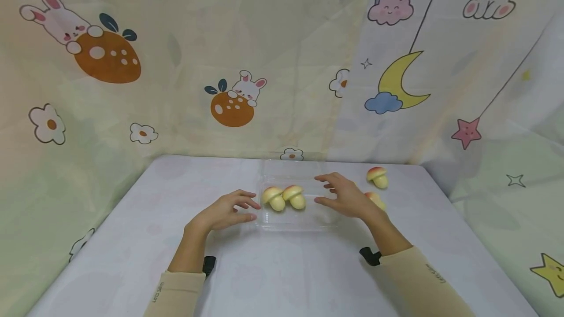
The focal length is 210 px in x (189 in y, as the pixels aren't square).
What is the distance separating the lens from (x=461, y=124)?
63.1 centimetres

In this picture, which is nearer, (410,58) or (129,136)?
(410,58)

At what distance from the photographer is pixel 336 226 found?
54.8cm

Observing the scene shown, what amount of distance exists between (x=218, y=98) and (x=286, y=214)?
42.0cm

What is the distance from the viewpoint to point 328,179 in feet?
1.630

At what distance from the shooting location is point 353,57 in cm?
53.7

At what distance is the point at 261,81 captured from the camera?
1.830ft

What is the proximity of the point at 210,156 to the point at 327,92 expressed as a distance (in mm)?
479

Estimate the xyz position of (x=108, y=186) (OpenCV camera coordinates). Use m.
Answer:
(-0.480, 0.090, 0.575)

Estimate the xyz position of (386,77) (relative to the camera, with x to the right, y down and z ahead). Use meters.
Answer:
(0.292, -0.247, 0.566)

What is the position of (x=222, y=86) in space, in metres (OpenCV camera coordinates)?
(-0.162, -0.221, 0.573)

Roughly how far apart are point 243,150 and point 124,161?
0.364 m

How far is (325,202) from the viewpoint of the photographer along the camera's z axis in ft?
1.542

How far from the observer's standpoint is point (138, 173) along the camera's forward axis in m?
0.677

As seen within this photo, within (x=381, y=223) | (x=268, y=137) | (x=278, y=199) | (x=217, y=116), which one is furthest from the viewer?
(x=268, y=137)

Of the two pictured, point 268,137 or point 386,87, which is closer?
point 386,87

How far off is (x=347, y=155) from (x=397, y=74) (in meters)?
0.328

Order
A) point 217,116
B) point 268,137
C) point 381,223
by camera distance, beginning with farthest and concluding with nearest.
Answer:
point 268,137 > point 217,116 > point 381,223

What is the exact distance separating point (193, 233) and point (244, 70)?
1.440ft

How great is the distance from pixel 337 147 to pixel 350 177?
0.131 meters

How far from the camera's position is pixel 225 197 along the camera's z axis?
48.5 cm

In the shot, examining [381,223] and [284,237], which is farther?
[284,237]

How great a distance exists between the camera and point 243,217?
0.481m
